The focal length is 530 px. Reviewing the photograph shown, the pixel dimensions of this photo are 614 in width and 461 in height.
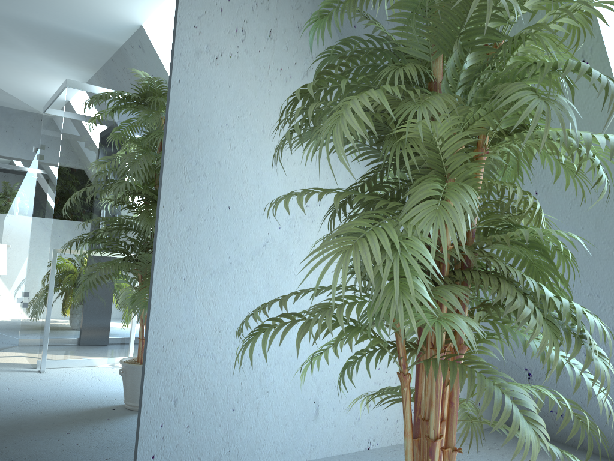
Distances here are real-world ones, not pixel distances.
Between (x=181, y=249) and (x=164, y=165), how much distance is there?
325 millimetres

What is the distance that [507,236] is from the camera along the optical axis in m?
1.23

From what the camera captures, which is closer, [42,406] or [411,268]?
[411,268]

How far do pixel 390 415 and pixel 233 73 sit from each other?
5.90 ft

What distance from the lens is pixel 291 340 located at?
7.68 ft

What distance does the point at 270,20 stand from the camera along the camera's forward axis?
2.30 meters

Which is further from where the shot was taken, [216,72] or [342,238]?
[216,72]

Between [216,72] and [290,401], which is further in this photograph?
[290,401]

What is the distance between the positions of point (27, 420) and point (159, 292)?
592 millimetres

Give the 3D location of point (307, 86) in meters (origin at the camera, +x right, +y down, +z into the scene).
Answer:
(0.00, -0.34, 1.24)

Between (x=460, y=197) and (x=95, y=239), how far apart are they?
1341 mm

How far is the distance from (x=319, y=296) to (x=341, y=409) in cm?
55

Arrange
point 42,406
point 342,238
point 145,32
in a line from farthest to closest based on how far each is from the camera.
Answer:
point 145,32, point 42,406, point 342,238

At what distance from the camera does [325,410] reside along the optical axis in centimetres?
244

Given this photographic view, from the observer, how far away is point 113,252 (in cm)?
193

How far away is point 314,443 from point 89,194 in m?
1.45

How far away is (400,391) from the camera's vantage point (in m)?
1.47

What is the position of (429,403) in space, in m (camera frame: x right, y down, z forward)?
(0.30, 0.43, 1.31)

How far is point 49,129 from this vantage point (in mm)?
1809

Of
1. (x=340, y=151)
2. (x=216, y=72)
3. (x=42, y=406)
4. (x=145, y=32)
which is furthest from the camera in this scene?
(x=216, y=72)

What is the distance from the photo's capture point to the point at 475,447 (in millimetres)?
2740

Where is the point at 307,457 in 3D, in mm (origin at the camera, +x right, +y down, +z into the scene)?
(1, 1015, 2378)

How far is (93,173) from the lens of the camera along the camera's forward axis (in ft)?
6.20
